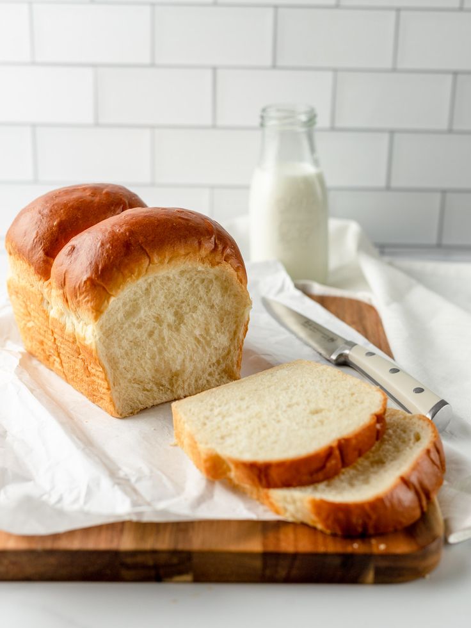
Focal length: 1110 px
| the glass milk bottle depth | 98.9cm. |
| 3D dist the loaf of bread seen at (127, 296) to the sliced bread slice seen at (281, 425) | 13.9cm. |
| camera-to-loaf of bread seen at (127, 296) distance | 74.3cm. |
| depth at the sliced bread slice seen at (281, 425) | 69.3cm. |
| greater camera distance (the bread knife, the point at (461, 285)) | The point at (461, 285). |
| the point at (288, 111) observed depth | 98.9cm. |
